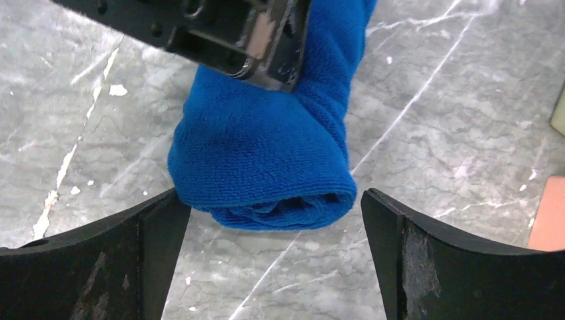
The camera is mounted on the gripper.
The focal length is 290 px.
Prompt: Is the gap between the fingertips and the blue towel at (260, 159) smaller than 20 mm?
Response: no

